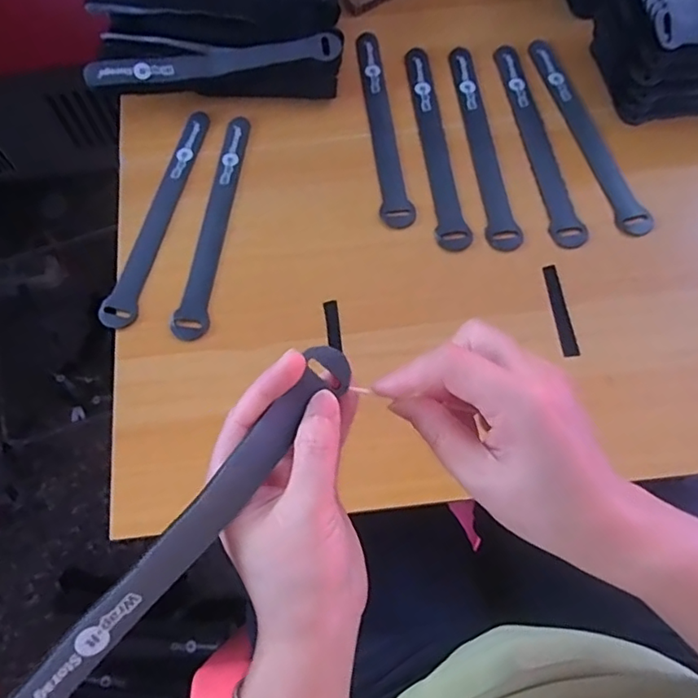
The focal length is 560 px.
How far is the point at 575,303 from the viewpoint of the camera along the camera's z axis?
0.412 meters

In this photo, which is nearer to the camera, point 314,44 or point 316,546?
point 316,546

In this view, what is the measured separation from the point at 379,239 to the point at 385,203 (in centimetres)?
3.5

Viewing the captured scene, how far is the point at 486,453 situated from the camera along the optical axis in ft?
0.831

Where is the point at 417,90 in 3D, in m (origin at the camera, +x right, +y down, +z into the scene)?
(0.060, -0.226, 0.499)

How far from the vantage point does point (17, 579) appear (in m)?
0.802

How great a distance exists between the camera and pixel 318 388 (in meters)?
0.259

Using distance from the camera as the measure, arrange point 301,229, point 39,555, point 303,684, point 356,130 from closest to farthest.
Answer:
point 303,684 → point 301,229 → point 356,130 → point 39,555

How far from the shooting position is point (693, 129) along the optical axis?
0.493 metres

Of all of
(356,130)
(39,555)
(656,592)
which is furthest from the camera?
(39,555)

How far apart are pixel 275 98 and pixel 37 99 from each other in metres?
0.672

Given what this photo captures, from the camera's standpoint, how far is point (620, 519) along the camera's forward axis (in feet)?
0.794

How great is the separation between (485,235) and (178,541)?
316mm

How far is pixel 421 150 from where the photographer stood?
470 mm

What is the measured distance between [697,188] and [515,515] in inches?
13.92

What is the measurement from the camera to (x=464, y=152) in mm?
469

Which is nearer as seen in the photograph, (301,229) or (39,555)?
(301,229)

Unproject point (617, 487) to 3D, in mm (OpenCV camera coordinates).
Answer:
(115, 59, 241)

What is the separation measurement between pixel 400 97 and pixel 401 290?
0.642 ft

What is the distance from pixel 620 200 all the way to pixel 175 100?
0.384m

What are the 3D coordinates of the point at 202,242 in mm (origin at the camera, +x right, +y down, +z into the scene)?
(-114, -83, 435)

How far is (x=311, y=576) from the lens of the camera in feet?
0.754

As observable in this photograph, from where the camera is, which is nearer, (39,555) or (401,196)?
(401,196)
